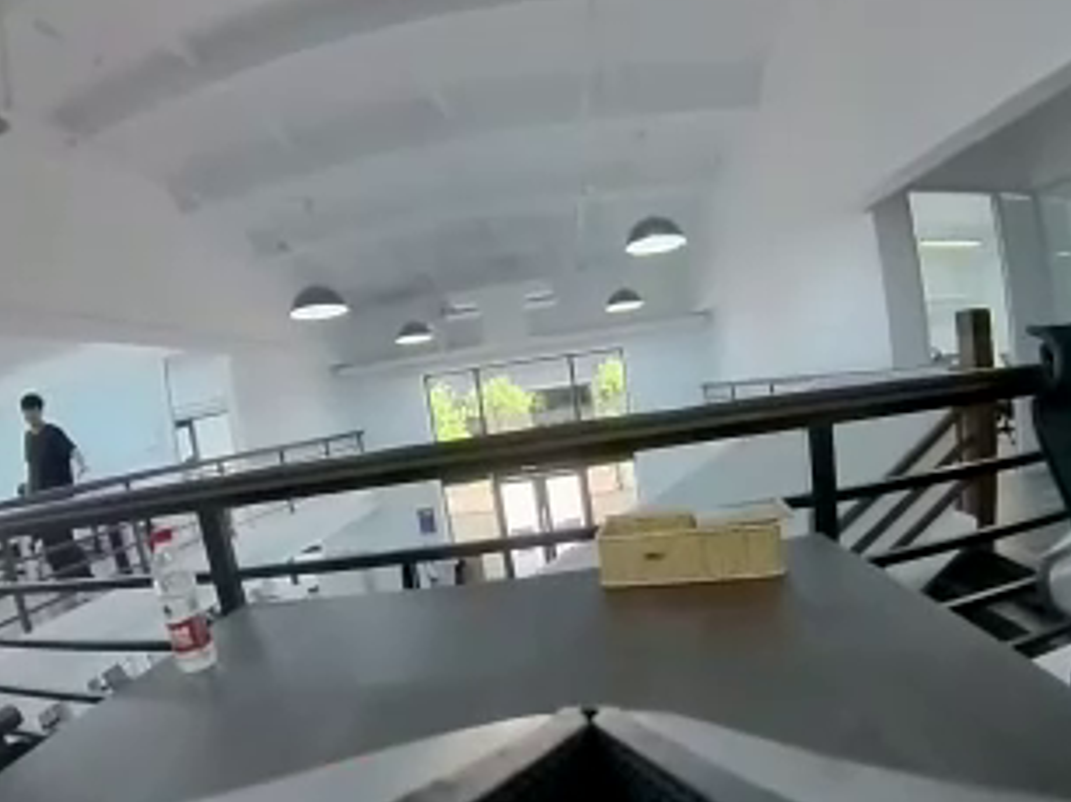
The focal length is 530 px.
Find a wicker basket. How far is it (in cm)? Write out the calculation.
Pixel: (642, 544)
Edges: (600, 550), (782, 546)
Apparent span = sqrt((782 - 600)^2 + (550 - 546)^2) = 182 px
Actual span ≈ 29.9 cm
Depth = focal length * actual span / apparent span = 530 * 29.9 / 182 = 87.1 cm
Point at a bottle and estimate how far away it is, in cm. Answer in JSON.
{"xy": [176, 590], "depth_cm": 68.4}
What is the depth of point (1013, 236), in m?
3.528
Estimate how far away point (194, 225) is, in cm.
434.7
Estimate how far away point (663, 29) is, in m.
3.311
